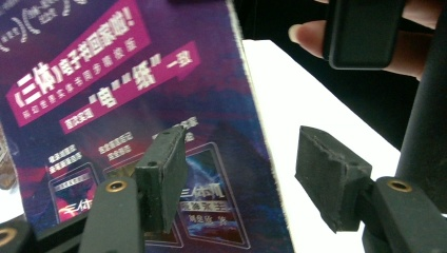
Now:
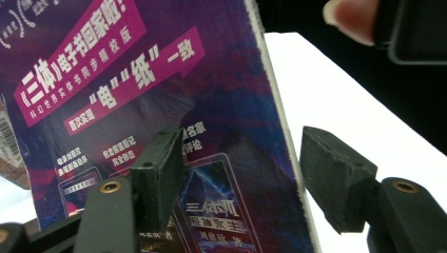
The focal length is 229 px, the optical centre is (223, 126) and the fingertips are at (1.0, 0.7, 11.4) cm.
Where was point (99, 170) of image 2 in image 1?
[93, 165]
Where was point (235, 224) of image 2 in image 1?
[221, 204]
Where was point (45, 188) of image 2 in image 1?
[35, 185]
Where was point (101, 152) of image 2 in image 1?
[97, 148]
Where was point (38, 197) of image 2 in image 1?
[26, 195]
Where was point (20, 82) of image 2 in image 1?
[15, 84]
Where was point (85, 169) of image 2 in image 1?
[79, 165]
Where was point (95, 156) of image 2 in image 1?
[90, 152]
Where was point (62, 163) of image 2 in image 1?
[54, 161]
